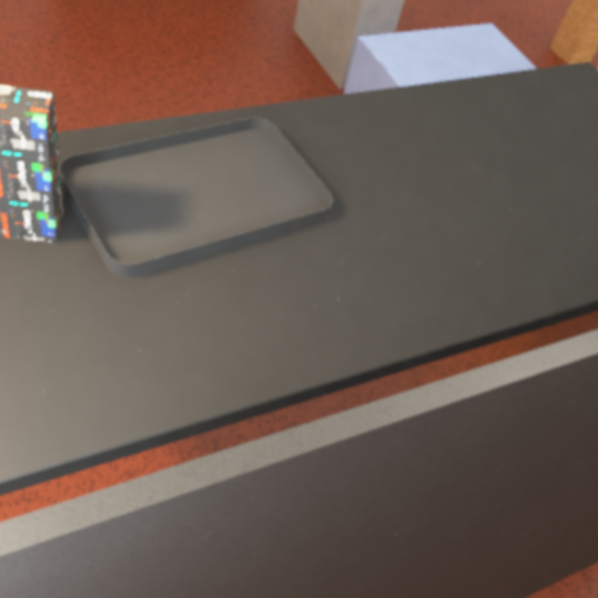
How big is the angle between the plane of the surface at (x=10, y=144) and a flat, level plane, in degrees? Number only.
90

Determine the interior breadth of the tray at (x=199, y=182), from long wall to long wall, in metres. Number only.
0.207

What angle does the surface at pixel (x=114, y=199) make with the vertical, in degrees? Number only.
90

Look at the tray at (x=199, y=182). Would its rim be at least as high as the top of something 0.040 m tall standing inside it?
no

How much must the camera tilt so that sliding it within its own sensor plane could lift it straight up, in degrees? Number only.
48

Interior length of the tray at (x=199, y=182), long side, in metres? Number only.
0.323

